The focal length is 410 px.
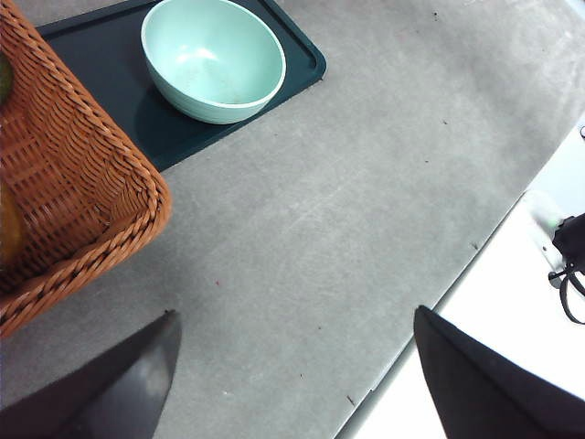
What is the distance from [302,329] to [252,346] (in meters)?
0.043

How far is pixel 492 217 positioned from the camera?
18.73 inches

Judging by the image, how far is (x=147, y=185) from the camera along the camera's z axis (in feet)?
0.902

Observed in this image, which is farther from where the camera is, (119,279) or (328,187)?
(328,187)

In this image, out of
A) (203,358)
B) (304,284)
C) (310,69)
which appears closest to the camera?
(203,358)

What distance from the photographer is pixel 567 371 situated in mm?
426

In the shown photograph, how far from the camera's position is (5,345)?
264mm

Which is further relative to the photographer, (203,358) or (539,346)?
(539,346)

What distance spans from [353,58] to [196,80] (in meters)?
0.201

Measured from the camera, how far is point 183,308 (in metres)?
0.312

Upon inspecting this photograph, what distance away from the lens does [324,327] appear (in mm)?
347

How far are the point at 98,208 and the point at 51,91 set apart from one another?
0.087 meters

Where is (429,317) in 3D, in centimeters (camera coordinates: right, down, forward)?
(3.5, 2.6, 11.1)

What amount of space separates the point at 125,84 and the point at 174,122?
0.053m

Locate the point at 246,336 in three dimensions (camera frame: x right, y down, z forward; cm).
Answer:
(-4.1, 9.0, 32.1)

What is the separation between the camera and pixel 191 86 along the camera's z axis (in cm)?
39.1

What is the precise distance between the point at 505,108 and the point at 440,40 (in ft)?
0.424

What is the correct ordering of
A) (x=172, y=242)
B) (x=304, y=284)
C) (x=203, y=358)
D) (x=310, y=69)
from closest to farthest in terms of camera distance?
(x=203, y=358), (x=172, y=242), (x=304, y=284), (x=310, y=69)

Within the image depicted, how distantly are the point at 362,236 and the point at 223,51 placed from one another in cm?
22.5

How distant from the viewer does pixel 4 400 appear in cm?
25.2

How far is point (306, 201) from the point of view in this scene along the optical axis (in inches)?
15.42

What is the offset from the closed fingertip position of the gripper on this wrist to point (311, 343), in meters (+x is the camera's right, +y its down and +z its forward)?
(0.009, 0.071, 0.215)

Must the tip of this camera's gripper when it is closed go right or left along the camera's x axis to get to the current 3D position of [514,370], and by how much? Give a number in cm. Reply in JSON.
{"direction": "right", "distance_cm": 4.2}

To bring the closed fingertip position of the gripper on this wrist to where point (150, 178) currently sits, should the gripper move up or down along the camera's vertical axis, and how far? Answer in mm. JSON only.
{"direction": "up", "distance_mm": 57}

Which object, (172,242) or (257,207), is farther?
(257,207)

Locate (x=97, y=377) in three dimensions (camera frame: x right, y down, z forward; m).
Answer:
(-0.041, 0.032, 0.084)

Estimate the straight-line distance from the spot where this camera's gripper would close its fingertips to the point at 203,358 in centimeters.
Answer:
20.7
